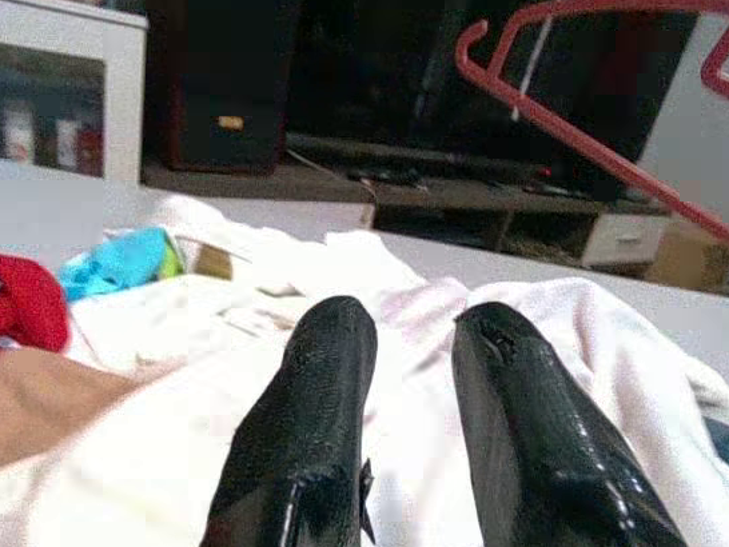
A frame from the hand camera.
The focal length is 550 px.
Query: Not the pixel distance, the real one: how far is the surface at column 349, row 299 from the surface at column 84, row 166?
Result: about 1.116 metres
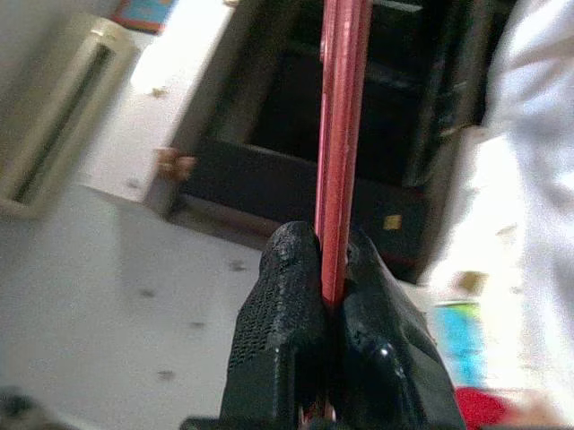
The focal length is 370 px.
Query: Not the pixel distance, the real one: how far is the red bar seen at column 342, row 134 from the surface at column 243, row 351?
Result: about 0.040 metres
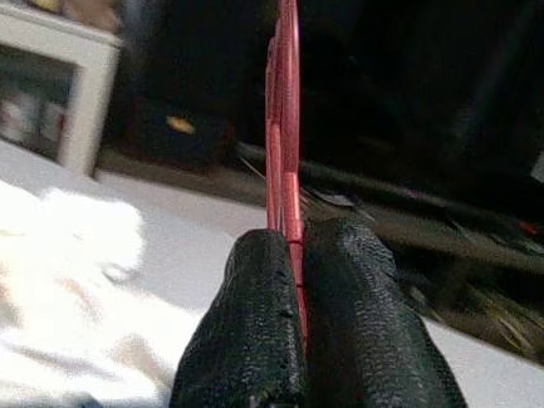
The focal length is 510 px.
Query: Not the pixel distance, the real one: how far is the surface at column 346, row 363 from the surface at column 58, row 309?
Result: about 0.304 metres
